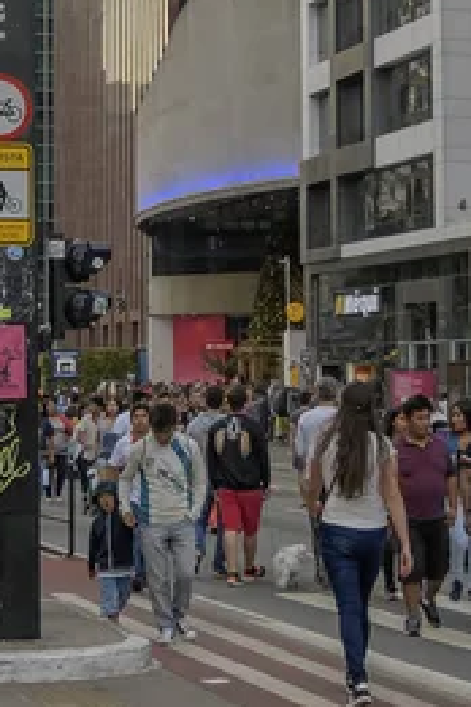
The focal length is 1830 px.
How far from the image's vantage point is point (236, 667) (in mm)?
11745

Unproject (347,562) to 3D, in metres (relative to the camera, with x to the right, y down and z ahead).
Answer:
(0.62, 1.14, 10.20)

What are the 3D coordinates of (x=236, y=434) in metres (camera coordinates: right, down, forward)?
(0.01, 0.72, 16.37)

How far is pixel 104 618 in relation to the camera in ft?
44.0

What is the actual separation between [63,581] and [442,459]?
5.08m

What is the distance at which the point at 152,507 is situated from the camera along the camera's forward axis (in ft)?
40.5

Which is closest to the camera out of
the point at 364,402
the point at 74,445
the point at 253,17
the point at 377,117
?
the point at 364,402

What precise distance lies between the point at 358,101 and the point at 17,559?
1862 inches

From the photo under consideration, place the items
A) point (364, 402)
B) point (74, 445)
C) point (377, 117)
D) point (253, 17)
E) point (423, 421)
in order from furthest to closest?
point (253, 17) → point (377, 117) → point (74, 445) → point (423, 421) → point (364, 402)

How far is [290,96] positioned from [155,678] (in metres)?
65.1

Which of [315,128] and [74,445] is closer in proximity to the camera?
[74,445]

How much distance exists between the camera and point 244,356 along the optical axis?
7280cm

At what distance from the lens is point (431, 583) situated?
556 inches

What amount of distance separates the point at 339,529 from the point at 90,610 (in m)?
5.05

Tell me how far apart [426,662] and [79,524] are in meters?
13.0

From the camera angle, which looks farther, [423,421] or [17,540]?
[423,421]

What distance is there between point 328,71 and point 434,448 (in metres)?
46.0

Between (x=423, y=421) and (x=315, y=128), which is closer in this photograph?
(x=423, y=421)

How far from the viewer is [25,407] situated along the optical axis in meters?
11.2

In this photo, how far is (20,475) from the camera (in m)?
11.1

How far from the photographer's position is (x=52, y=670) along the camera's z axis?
10.5 metres

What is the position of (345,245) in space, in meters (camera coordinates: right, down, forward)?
(3.44, -3.41, 57.52)

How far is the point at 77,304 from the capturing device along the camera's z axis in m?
14.4
